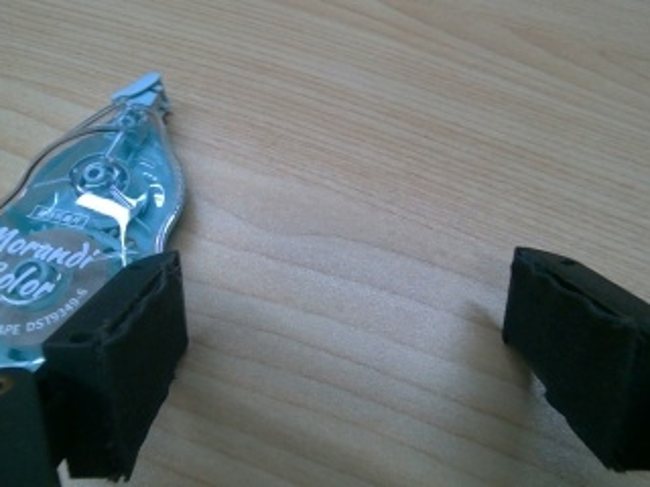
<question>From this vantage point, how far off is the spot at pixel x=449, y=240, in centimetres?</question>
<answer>11.8 centimetres.</answer>
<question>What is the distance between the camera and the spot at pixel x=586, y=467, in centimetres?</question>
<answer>9.4 centimetres from the camera.</answer>
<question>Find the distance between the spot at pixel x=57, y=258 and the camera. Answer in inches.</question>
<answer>3.9 inches, roughly.</answer>
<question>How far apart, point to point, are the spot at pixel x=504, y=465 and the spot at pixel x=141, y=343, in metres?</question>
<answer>About 0.078 metres apart.</answer>
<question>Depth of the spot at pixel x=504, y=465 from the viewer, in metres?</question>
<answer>Roughly 0.093 metres from the viewpoint.</answer>
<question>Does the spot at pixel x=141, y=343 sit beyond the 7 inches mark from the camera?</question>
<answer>nope</answer>
